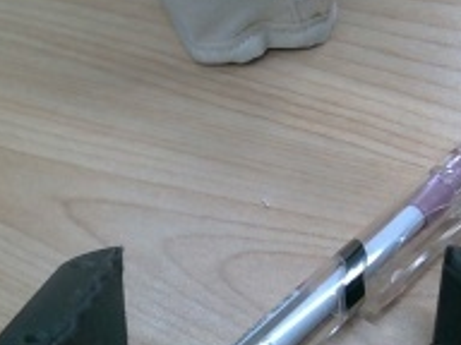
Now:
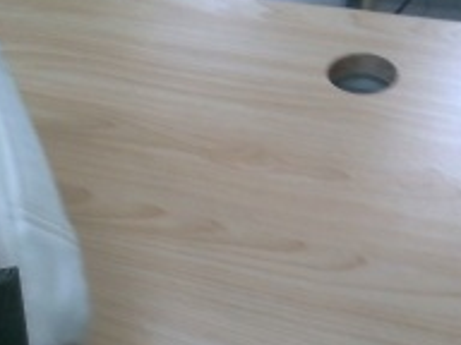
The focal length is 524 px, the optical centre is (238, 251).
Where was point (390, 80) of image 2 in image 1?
out of view
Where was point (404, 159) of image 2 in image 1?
out of view
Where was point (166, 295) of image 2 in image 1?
out of view
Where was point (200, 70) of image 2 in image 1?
out of view
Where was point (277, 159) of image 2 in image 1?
out of view
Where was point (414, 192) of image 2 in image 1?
out of view
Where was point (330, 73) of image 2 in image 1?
out of view
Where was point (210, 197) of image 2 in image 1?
out of view
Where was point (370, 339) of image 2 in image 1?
out of view
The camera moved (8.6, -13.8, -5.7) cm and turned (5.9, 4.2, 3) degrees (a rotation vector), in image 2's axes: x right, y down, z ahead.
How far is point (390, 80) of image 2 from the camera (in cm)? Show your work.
Match in image 1: out of view, so can't triangulate
Depth by eye ≈ 37.8 cm
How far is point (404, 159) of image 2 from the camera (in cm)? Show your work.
Match in image 1: out of view, so can't triangulate
Depth by eye ≈ 31.8 cm
